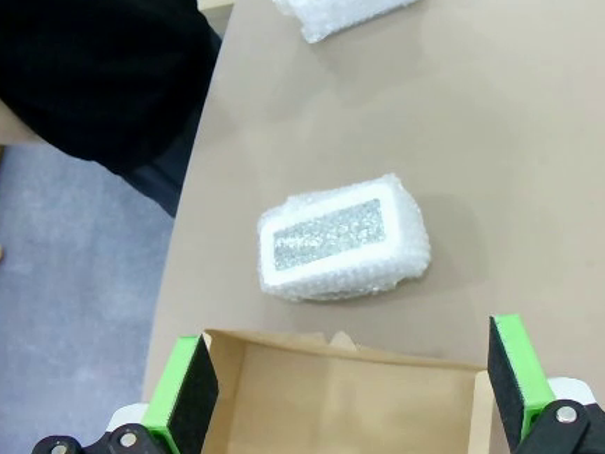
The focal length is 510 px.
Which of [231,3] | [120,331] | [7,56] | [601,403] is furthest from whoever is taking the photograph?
[120,331]

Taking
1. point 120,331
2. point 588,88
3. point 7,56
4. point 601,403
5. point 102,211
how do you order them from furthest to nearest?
point 102,211, point 120,331, point 7,56, point 588,88, point 601,403

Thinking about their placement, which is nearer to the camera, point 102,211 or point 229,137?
point 229,137

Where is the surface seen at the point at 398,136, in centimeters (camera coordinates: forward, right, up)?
(52.1, 10.1, 9.5)

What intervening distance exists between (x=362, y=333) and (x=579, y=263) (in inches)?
8.38

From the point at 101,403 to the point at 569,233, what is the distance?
1.700 m

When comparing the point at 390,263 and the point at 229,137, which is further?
the point at 229,137

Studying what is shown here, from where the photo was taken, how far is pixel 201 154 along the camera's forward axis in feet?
1.982

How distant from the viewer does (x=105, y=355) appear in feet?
5.656

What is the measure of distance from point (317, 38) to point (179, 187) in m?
0.411

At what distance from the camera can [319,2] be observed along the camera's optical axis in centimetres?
53.4

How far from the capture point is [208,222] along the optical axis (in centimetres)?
56.8

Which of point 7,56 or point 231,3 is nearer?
point 7,56

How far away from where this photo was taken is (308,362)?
47.5 centimetres

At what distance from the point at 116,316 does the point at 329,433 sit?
4.906 feet

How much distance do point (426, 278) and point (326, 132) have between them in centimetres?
19.9

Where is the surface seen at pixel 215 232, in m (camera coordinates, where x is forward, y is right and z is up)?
(0.561, -0.097, -0.007)

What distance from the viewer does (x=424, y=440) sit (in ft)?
1.366

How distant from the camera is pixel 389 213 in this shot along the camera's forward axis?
422 millimetres

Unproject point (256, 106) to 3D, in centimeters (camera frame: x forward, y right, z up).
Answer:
(59.8, -5.7, 14.4)

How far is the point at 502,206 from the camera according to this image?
0.459 metres

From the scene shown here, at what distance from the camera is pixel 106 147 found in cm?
74.2

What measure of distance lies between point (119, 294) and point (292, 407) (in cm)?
148.3
